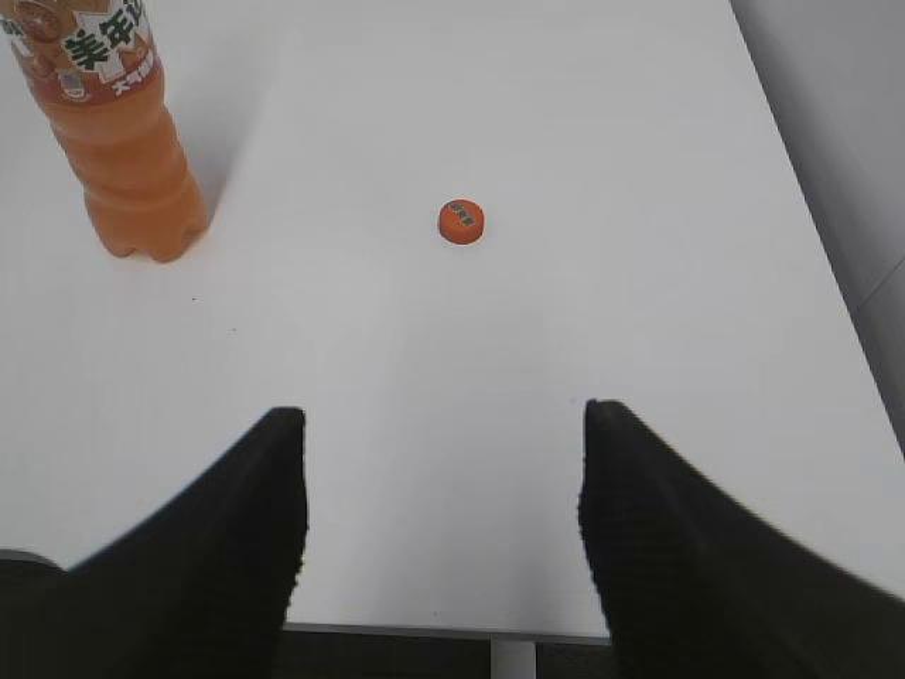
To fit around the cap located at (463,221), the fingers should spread 2.8 centimeters.
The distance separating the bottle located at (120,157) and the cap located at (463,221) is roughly 18.8 centimeters.
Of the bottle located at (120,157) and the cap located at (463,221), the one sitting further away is the cap.
